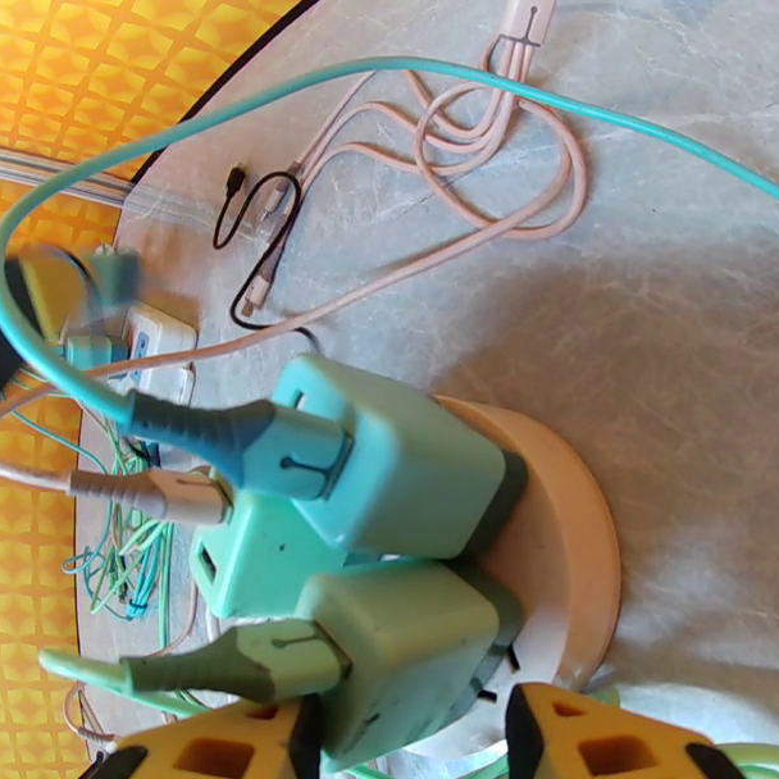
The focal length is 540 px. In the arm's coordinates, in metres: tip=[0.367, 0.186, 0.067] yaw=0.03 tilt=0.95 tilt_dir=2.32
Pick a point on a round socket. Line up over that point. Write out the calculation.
Round socket: at (557, 537)
Going straight down, the gripper lands at: (425, 687)
Offset right in the picture ≈ 0.011 m
Offset up in the picture ≈ 0.027 m
Picture right, in the arm's axes = (cos(yaw), sin(yaw)) = (cos(0.03), sin(0.03)) = (1.000, 0.030)
Picture up, in the arm's axes = (-sin(yaw), cos(yaw)) = (-0.030, 1.000)
Move = offset right × picture right + offset up × picture up = 0.011 × (1.000, 0.030) + 0.027 × (-0.030, 1.000) = (0.010, 0.027) m
Target = tip + move = (0.367, 0.186) + (0.010, 0.027) = (0.377, 0.213) m
Distance to move = √(0.010² + 0.027²) = 0.029 m
Lined up before moving (within 0.02 m)? 0.029 ≥ 0.02, so no
